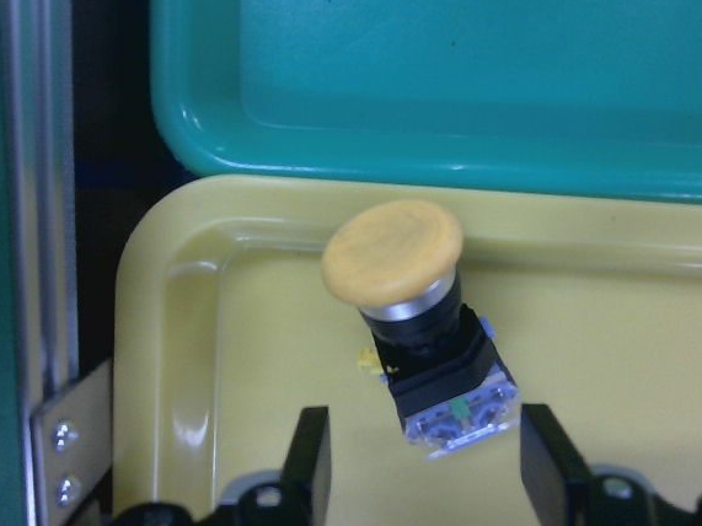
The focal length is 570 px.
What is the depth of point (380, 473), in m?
0.209
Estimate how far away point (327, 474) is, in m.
0.148
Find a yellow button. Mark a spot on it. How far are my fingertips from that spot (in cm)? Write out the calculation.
Where the fingertips would meet: pixel (424, 436), depth ≈ 16.0 cm
Yellow button: pixel (400, 246), depth ≈ 14.7 cm
Ahead = object depth − fingertip depth = 14.7 − 16.0 = -1.3 cm
Right of the fingertips ≈ -0.7 cm
Down from the fingertips ≈ -5.4 cm
Total distance = √(ahead² + right² + down²) = √((-1.3)² + (-0.7)² + (-5.4)²) = 5.6 cm
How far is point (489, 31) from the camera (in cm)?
19.1
